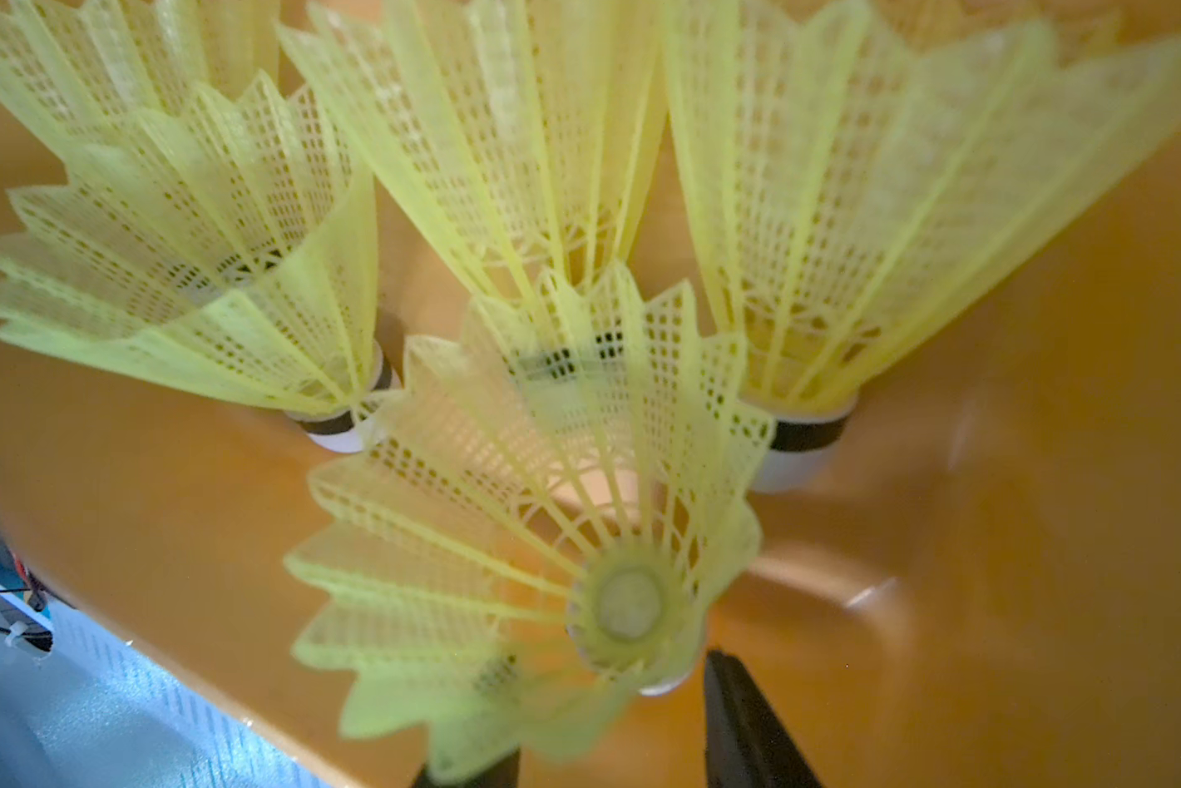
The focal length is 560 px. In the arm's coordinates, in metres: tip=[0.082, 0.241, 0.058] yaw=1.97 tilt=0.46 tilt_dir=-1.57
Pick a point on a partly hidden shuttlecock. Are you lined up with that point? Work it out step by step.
Partly hidden shuttlecock: pixel (192, 269)
Where the gripper would land: (670, 540)
Offset right in the picture ≈ -0.098 m
Offset up in the picture ≈ 0.059 m
Picture right, in the arm's axes = (cos(yaw), sin(yaw)) = (cos(1.97), sin(1.97)) = (-0.389, 0.921)
Picture up, in the arm's axes = (-sin(yaw), cos(yaw)) = (-0.921, -0.389)
Move = offset right × picture right + offset up × picture up = -0.098 × (-0.389, 0.921) + 0.059 × (-0.921, -0.389) = (-0.016, -0.113) m
New position = tip + move = (0.082, 0.241) + (-0.016, -0.113) = (0.066, 0.128) m
Length of the move = √((-0.016)² + (-0.113)²) = 0.114 m
Lined up (within 0.02 m)? 0.114 ≥ 0.02, so no
